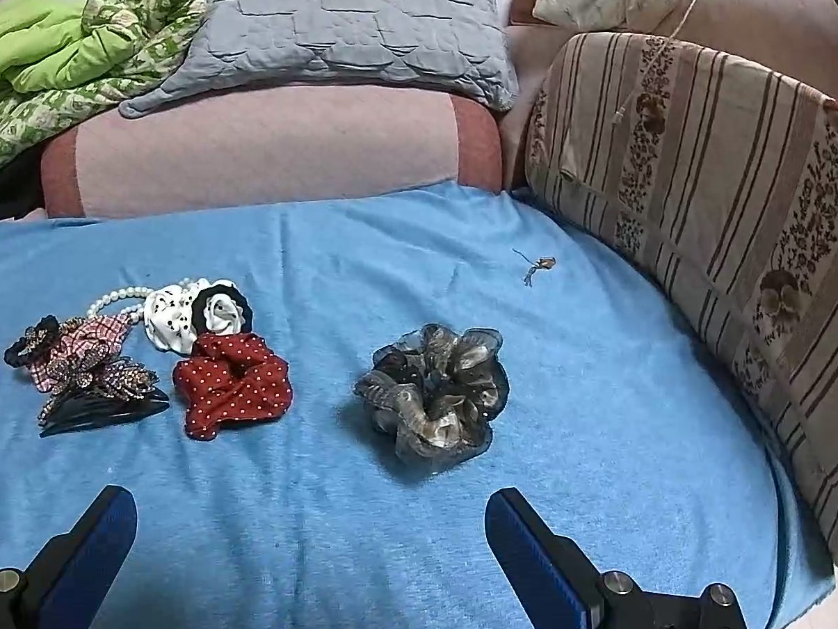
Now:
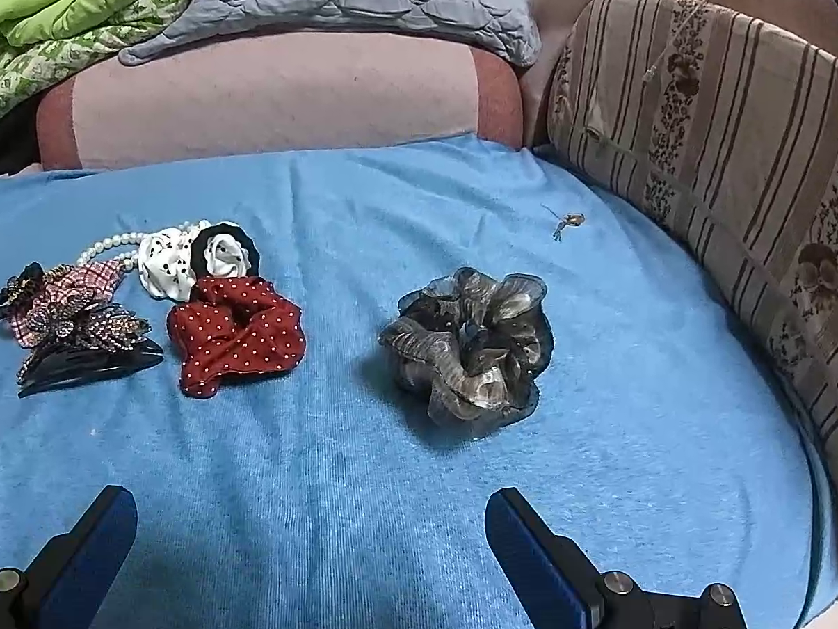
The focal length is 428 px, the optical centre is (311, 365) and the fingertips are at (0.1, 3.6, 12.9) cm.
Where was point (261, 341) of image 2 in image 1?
[254, 392]
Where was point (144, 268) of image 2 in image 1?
[149, 323]
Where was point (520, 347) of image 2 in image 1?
[477, 393]
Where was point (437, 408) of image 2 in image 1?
[402, 448]
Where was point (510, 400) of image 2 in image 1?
[467, 439]
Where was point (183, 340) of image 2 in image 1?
[187, 391]
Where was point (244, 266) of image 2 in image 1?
[239, 322]
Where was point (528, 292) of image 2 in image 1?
[484, 344]
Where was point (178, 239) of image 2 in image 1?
[179, 296]
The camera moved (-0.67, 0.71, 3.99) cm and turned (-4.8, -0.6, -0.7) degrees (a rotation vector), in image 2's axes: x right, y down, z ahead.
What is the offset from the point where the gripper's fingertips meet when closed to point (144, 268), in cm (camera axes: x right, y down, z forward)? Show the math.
In image 1: (149, 323)
Lens distortion: too large to triangulate
Depth ≈ 31.2 cm
Right of the camera ≈ -13.1 cm
Down from the camera ≈ -7.6 cm
Offset = (right, down, depth) - fingertips = (-13.1, -7.6, 31.2) - (0.1, 3.6, 12.9) = (-13.2, -11.2, 18.3) cm
Is that point where the fingertips would close? no
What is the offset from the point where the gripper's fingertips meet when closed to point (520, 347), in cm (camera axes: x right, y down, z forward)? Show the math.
In image 1: (477, 393)
Lens distortion: too large to triangulate
Depth ≈ 20.5 cm
Right of the camera ≈ 11.0 cm
Down from the camera ≈ -1.0 cm
Offset = (right, down, depth) - fingertips = (11.0, -1.0, 20.5) - (0.1, 3.6, 12.9) = (10.9, -4.6, 7.6) cm
Is that point where the fingertips would close? no
